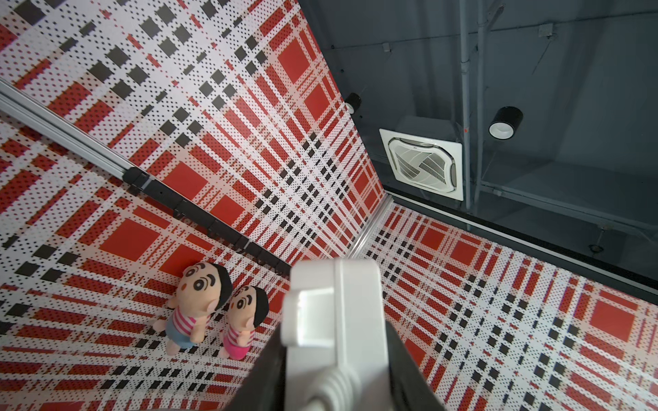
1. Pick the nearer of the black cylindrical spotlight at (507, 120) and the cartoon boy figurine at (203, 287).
cartoon boy figurine
